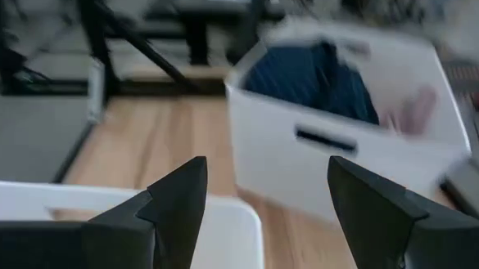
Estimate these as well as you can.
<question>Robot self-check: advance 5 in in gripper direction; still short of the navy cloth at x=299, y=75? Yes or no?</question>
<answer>Yes</answer>
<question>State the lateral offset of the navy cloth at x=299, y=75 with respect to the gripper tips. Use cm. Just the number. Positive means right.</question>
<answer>7.4</answer>
